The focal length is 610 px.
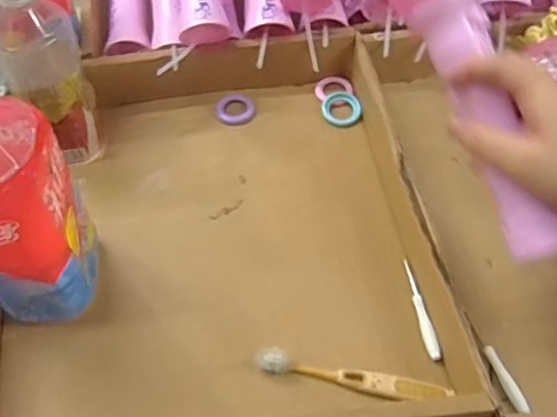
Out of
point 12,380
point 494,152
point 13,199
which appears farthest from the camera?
point 12,380

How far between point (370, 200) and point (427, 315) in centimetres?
11.7

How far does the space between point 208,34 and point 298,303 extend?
10.57 inches

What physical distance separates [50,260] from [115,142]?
20.3cm

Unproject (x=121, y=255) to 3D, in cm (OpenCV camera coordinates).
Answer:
(-13.3, 4.0, 50.4)

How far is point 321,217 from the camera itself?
1.743 feet

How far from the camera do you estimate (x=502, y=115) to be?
406 millimetres

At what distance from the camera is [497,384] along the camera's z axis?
45.2cm

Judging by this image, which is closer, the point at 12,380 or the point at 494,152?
the point at 494,152

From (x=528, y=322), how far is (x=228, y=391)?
0.236 m

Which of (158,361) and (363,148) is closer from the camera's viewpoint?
(158,361)

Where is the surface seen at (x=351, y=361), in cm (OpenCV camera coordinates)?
(5.4, 11.4, 45.8)

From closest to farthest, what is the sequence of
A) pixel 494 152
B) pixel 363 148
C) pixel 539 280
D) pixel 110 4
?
pixel 494 152
pixel 539 280
pixel 363 148
pixel 110 4

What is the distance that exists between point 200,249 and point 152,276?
0.047m

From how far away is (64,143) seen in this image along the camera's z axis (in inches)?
20.59

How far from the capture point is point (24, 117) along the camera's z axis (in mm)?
363

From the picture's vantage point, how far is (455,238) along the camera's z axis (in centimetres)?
52.3

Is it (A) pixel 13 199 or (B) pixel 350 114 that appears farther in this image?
(B) pixel 350 114

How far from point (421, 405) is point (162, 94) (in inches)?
14.30

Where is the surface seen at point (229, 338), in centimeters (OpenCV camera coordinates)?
(-3.8, 10.0, 46.6)

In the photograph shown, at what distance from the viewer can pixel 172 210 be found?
53.2 cm

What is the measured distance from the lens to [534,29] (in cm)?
59.3

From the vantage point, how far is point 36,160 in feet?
1.181
